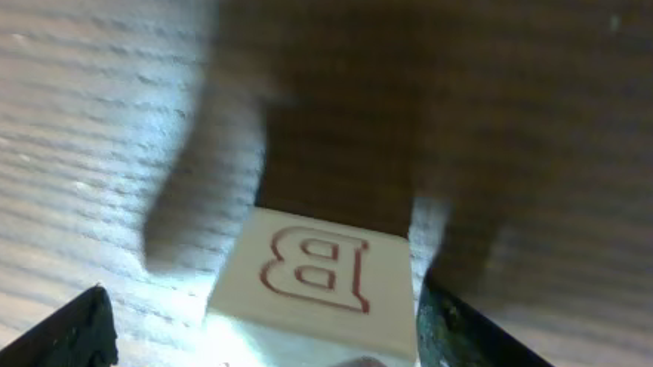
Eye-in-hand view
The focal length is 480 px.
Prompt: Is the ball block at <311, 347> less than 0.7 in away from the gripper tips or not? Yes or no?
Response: no

